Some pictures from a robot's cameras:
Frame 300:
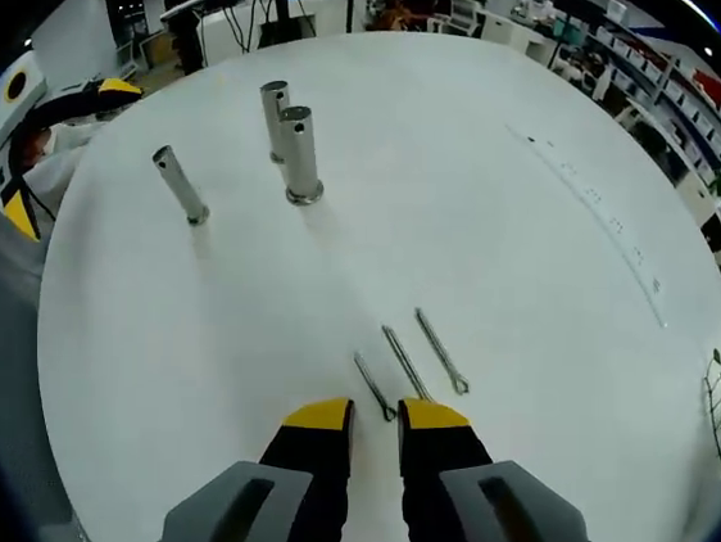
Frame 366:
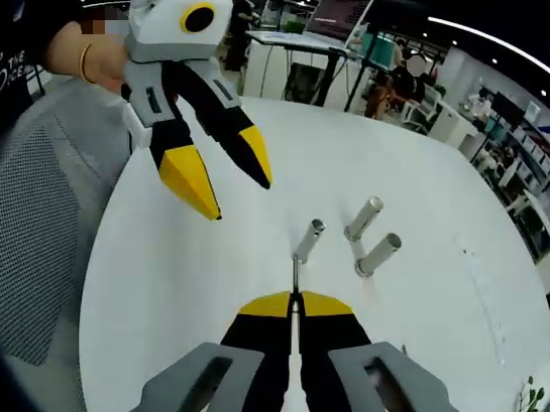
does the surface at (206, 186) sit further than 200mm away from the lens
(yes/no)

no

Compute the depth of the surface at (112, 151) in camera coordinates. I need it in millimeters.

260mm

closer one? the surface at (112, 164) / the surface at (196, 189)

the surface at (196, 189)

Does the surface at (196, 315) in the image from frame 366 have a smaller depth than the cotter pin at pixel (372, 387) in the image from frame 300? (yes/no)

no

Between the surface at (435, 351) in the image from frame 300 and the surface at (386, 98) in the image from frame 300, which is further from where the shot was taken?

the surface at (386, 98) in the image from frame 300

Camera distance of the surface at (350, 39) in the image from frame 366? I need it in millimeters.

432mm

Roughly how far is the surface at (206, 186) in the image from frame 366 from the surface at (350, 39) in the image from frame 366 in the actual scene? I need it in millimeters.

601mm

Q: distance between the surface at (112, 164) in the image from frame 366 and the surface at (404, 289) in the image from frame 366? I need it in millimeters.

458mm

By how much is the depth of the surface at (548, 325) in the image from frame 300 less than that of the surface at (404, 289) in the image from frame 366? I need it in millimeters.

82mm

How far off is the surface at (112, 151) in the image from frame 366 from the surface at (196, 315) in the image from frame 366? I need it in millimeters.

279mm

